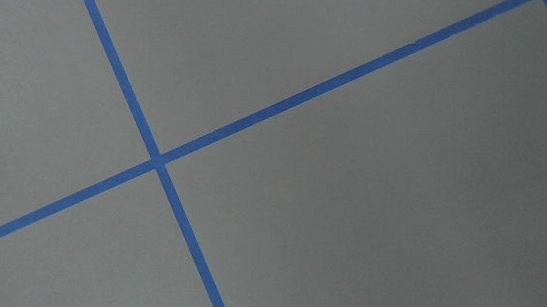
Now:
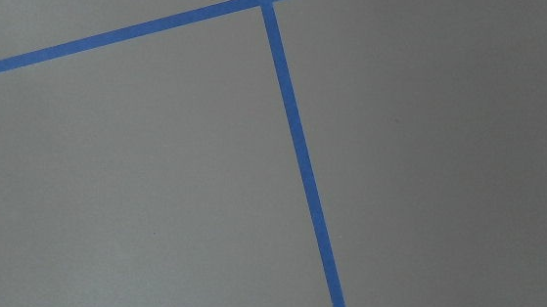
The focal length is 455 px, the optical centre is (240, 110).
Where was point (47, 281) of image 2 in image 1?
out of view
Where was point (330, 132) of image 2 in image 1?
[232, 266]
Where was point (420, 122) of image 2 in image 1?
[305, 244]
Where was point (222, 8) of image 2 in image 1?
[123, 176]
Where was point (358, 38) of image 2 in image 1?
[240, 182]
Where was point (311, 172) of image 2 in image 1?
[222, 304]
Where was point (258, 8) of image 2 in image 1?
[154, 171]
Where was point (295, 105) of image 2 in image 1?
[198, 248]
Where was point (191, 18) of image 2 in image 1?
[98, 189]
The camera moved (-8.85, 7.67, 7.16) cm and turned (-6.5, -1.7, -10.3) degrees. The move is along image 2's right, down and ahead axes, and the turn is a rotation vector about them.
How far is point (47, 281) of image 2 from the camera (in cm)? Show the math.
Match in image 1: out of view, so can't triangulate
Depth ≈ 38.9 cm
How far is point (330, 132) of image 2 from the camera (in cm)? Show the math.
Match in image 1: (232, 266)
Lens distortion: small
Without the rotation = (232, 266) rotated by (6.5, 1.7, 10.3) degrees = (223, 208)
Parallax in x = 223 - 330 = -107 px
Pixels from centre = 223 - 240 = -17 px
Depth = (focal length · move right - pixels from centre · move ahead) / parallax = (455 · (-8.85) - (-17) · 7.16) / (-107) = (-4026.75 - (-121.72)) / (-107) = -3905.03 / (-107) = 36.5 cm
